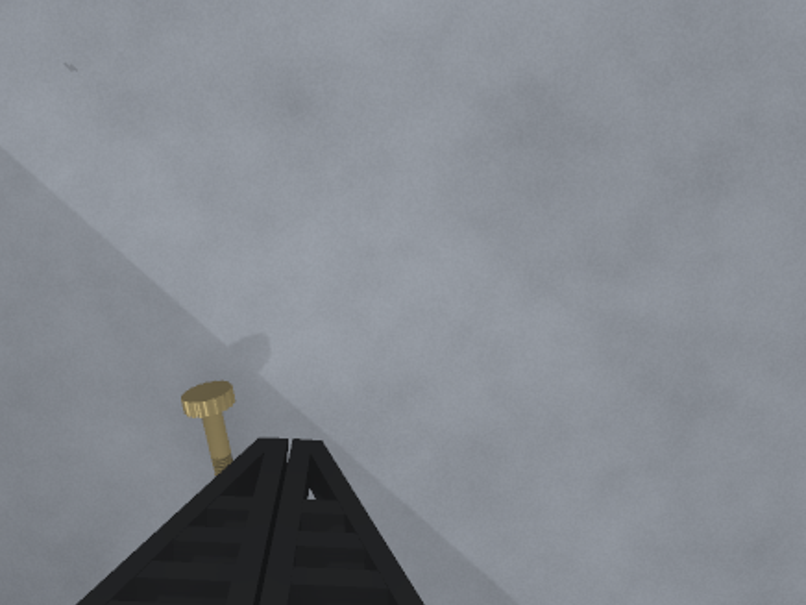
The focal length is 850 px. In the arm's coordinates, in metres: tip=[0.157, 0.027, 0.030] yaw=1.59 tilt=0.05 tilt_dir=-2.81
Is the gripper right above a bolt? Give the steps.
Bolt: pixel (213, 424)
Where the gripper would land: (337, 257)
Gap right in the image ≈ -0.033 m
Gap up in the image ≈ -0.046 m
Image right, in the arm's axes = (cos(yaw), sin(yaw)) = (cos(1.59), sin(1.59)) = (-0.019, 1.000)
Image up, in the arm's axes = (-sin(yaw), cos(yaw)) = (-1.000, -0.019)
Move = gap right * image right + gap up * image up = -0.033 * (-0.019, 1.000) + (-0.046) * (-1.000, -0.019) = (0.047, -0.032) m
Goal = tip + move = (0.157, 0.027) + (0.047, -0.032) = (0.204, -0.005) m
Distance to move = sqrt(0.047^2 + (-0.032)^2) = 0.057 m
Lined up (within 0.02 m)? 0.057 >= 0.02, so no
